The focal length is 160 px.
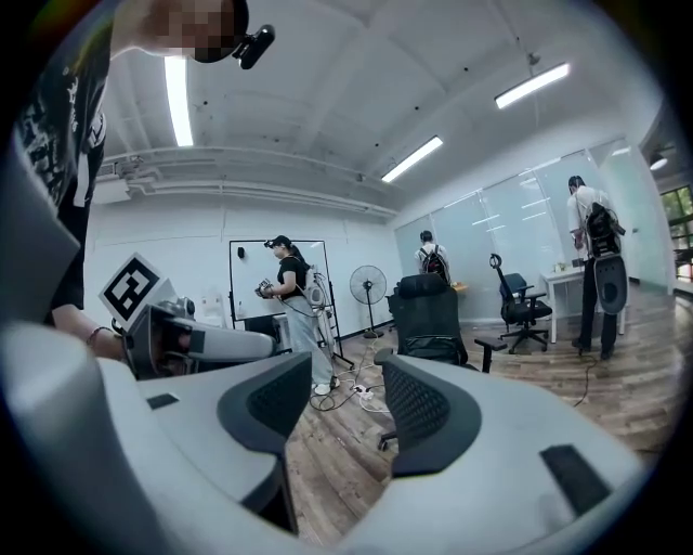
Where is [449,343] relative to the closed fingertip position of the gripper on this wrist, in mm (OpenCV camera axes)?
(632, 369, 737)

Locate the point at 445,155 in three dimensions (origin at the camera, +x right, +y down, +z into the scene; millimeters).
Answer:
(2135, -2530, 2738)

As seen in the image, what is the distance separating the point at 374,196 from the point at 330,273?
2463 mm

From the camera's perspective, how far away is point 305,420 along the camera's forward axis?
3.481 ft

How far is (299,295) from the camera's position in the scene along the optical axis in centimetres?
147.4

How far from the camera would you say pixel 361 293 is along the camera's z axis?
133.38 inches

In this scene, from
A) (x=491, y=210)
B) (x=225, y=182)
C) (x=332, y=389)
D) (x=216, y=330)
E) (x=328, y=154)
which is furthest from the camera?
(x=328, y=154)

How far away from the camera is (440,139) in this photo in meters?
1.785

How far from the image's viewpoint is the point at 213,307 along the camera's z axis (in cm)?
202.2

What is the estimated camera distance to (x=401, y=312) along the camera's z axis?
47.40 inches

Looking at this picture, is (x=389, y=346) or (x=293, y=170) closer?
(x=389, y=346)

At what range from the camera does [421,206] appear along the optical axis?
3500mm

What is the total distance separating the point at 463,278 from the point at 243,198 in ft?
14.972

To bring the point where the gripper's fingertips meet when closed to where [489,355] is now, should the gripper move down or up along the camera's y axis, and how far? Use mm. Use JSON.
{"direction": "down", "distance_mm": 380}

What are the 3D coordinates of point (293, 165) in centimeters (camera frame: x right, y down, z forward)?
(-98.5, -203.1, 267.1)

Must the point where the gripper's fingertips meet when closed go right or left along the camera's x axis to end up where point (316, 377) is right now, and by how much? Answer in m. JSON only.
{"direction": "left", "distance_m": 0.297}

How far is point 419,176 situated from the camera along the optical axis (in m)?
3.393

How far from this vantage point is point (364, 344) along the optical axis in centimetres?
280.8

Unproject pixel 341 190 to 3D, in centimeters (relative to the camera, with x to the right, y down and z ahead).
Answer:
(-11.0, -195.3, 359.8)

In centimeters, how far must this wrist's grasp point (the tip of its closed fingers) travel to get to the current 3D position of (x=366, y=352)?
259.5

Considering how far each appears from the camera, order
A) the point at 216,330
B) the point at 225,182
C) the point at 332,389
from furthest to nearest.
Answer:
the point at 225,182 > the point at 332,389 > the point at 216,330

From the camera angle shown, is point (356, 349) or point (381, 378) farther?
point (356, 349)

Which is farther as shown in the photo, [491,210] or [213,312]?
[491,210]

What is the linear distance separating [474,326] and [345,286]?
2.647 m

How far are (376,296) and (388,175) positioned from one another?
7.792 ft

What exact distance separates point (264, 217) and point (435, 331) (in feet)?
10.492

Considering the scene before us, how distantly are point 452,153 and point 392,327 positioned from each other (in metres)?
4.018
